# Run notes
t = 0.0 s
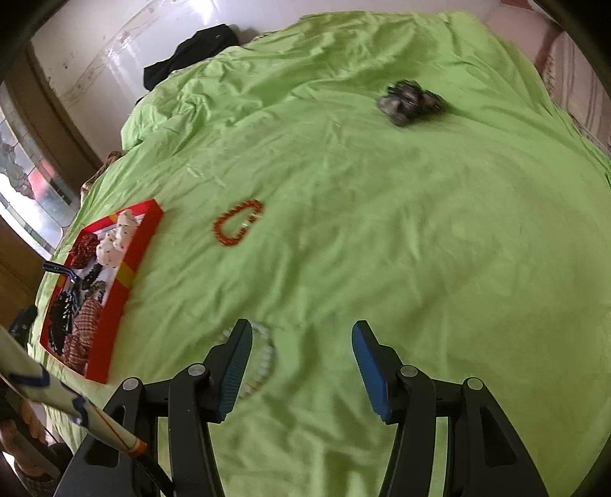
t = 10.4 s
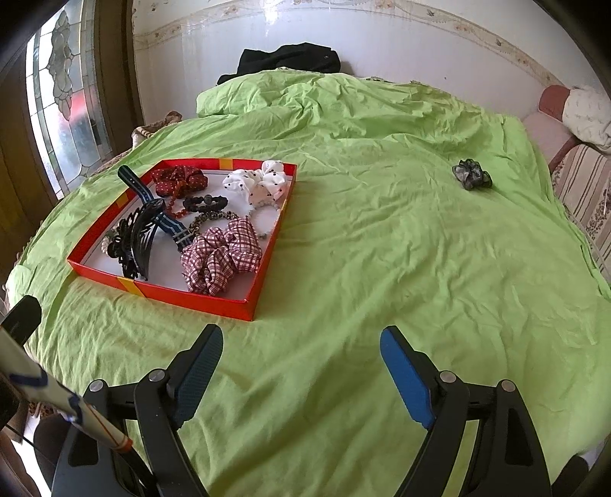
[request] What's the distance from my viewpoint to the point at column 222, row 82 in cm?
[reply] 60.4 cm
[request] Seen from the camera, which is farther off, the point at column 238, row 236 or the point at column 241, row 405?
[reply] the point at column 238, row 236
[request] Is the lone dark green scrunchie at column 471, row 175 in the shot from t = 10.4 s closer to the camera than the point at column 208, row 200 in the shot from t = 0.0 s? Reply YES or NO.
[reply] NO
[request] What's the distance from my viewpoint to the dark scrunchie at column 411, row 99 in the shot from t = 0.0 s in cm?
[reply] 24.4 cm
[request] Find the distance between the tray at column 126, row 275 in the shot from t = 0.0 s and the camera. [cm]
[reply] 23.4 cm
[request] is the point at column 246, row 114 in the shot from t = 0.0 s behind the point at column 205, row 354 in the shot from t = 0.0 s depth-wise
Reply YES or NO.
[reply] YES
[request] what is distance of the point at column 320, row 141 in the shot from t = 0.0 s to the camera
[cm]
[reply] 28.7 cm
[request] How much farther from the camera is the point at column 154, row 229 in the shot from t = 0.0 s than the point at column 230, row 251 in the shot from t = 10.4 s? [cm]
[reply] 8.6 cm
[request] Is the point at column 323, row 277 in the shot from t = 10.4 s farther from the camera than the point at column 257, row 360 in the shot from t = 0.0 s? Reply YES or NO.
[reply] YES
